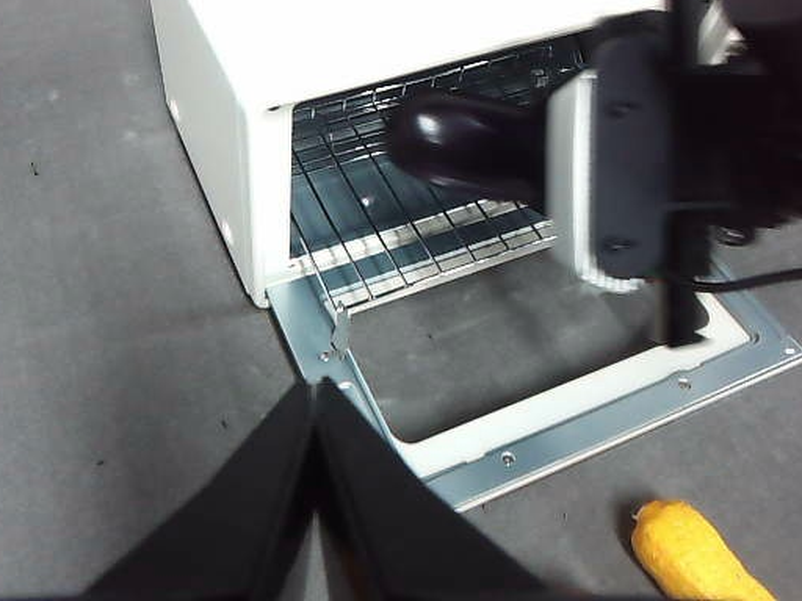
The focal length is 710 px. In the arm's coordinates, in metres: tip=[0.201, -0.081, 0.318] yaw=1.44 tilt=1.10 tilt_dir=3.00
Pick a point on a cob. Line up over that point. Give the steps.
Cob: pixel (696, 556)
Where the gripper would land: below the picture
Gap right in the picture ≈ 0.196 m
Gap up in the picture ≈ 0.059 m
Picture right, in the arm's axes = (cos(yaw), sin(yaw)) = (cos(1.44), sin(1.44)) = (0.130, 0.991)
Picture up, in the arm's axes = (-sin(yaw), cos(yaw)) = (-0.991, 0.130)
Move = gap right · picture right + gap up · picture up = 0.196 · (0.130, 0.991) + 0.059 · (-0.991, 0.130) = (-0.033, 0.202) m
Target = tip + move = (0.201, -0.081) + (-0.033, 0.202) = (0.168, 0.121) m
Length of the move = √((-0.033)² + 0.202²) = 0.205 m
Lined up to begin with (within 0.02 m)? 0.205 ≥ 0.02, so no
